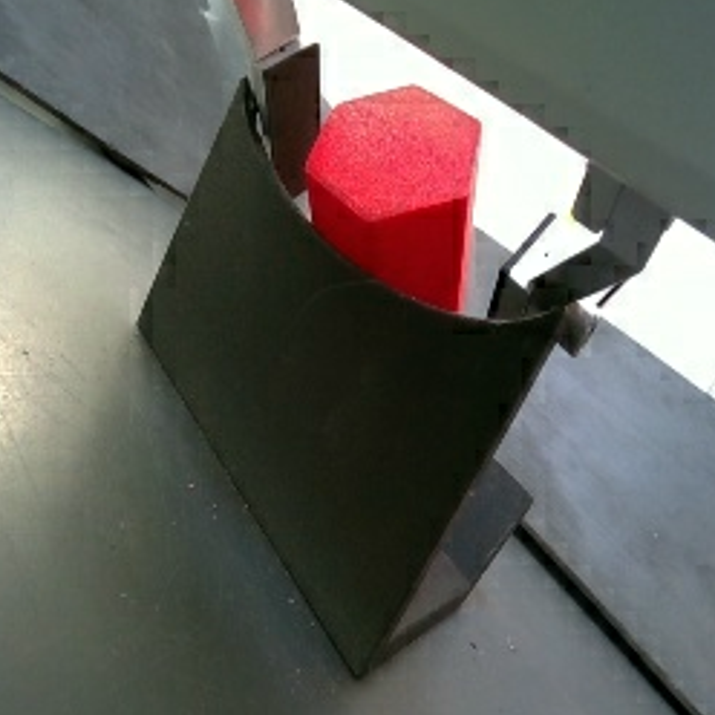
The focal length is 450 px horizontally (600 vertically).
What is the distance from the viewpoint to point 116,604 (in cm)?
7.4

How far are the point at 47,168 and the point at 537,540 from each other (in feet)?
1.061

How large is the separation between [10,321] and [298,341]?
0.072 meters

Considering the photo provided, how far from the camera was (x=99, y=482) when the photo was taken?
9.1 cm

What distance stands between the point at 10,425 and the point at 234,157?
0.287 ft

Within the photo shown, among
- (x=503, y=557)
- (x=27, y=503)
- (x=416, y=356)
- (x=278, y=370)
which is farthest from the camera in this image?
(x=503, y=557)

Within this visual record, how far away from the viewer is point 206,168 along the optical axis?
15.3 cm

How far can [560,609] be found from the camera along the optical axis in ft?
0.798

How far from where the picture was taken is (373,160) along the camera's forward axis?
0.121 metres

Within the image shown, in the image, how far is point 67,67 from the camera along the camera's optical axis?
0.301m

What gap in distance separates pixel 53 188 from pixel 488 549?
0.225 meters

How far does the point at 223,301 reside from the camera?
0.456 feet

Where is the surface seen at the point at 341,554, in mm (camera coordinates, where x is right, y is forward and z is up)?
(-4, 107, -35)

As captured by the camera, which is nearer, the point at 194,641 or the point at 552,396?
the point at 194,641

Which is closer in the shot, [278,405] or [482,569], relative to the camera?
[278,405]

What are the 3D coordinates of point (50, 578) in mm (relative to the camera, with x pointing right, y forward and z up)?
(-48, 70, -26)

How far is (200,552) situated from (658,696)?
0.878 ft

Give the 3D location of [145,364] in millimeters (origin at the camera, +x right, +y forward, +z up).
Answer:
(-67, 142, -2)

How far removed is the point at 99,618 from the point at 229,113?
4.82 inches

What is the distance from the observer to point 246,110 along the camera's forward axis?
147 millimetres

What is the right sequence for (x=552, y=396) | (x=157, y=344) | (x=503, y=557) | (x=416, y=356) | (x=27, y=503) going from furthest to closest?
(x=552, y=396), (x=503, y=557), (x=157, y=344), (x=416, y=356), (x=27, y=503)

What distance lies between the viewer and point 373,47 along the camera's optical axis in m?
0.740

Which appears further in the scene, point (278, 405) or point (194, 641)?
point (278, 405)
